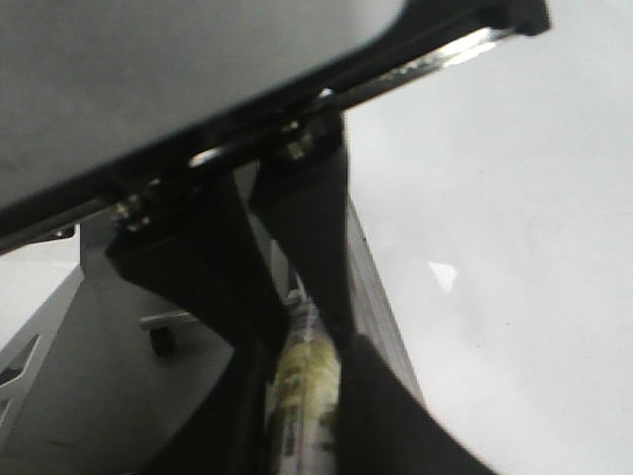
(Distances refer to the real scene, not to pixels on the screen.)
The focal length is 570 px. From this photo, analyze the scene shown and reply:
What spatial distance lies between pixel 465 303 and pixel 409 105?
0.428 ft

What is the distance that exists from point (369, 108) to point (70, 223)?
0.260 meters

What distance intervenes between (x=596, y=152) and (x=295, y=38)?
0.274m

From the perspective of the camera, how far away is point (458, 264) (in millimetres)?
297

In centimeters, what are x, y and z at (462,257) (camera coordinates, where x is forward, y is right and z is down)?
(29.6, 7.6, 1.0)

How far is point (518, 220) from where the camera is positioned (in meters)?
0.287

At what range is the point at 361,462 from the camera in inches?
3.13

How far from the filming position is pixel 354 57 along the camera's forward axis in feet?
0.399

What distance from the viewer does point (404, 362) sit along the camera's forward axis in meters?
0.288

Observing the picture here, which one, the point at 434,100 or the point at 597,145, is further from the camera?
the point at 434,100

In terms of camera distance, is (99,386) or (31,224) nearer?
(31,224)

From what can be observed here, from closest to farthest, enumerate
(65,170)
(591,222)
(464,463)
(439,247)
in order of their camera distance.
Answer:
(65,170), (464,463), (591,222), (439,247)

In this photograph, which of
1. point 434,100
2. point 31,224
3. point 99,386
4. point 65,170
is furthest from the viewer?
point 99,386

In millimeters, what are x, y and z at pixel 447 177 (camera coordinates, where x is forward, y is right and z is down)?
(318, 73, -34)

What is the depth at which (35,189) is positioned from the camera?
0.161ft

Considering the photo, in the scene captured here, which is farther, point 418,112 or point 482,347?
point 418,112

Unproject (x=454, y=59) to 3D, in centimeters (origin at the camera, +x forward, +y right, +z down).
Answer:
(13.1, 3.2, -4.1)

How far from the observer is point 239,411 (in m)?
0.085

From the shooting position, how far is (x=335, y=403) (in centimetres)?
10.3

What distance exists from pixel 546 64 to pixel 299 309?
234 millimetres

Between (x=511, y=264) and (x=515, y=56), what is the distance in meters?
0.122

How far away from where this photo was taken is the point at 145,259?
0.130 m

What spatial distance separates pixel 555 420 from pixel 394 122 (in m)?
0.188
